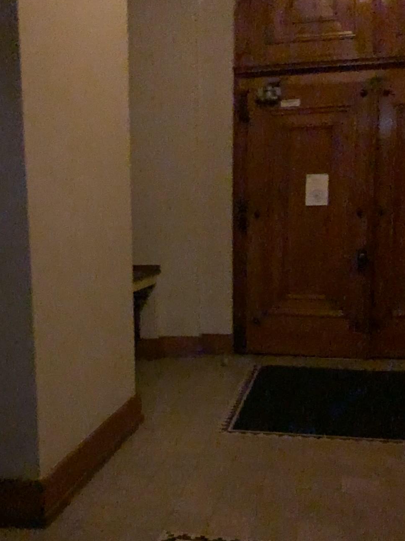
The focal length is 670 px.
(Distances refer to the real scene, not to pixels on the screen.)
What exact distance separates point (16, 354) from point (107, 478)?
3.30 ft

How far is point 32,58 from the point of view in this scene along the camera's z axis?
2979mm

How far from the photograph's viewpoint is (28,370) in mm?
3019

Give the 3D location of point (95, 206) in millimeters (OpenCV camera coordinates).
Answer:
(-605, -357, 3770)

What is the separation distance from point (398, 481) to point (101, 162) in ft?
7.82

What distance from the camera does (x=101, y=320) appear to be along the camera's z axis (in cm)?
388

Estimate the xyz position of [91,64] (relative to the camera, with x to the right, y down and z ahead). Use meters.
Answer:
(-0.61, -1.12, 3.71)

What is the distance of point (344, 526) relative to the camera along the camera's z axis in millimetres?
3031

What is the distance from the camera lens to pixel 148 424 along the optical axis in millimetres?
4521

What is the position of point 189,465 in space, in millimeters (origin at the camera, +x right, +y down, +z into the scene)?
(-73, 1121, 3797)

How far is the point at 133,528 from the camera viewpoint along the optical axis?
2.99m

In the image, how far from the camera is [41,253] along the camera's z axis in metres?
3.05

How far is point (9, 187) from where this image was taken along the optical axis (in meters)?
2.96

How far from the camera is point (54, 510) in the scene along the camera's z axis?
10.4 ft
